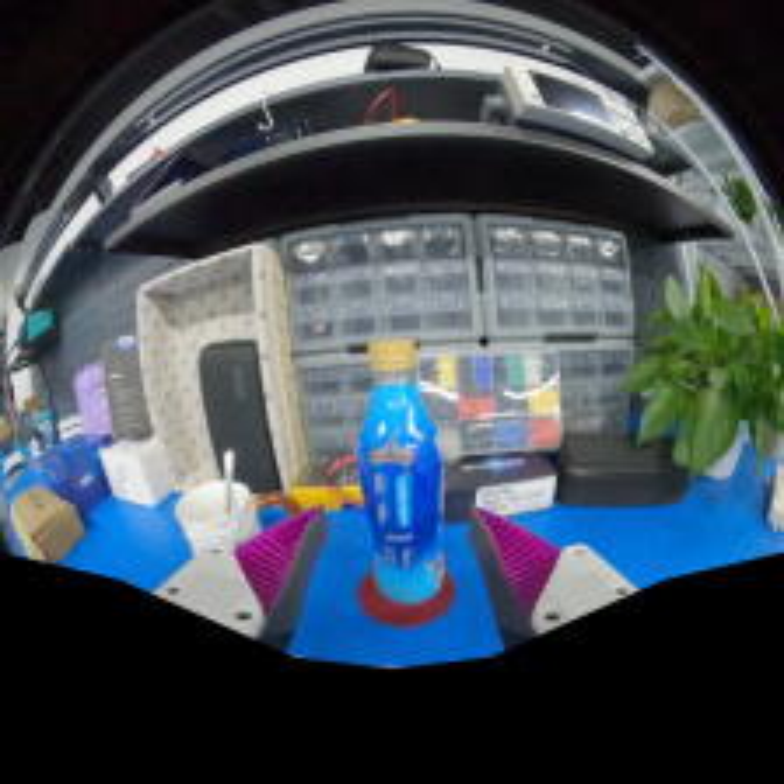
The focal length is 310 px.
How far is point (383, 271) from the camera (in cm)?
40.4
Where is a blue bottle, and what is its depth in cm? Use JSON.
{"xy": [397, 460], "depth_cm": 18.1}
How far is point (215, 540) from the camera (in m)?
0.203
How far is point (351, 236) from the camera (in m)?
0.392
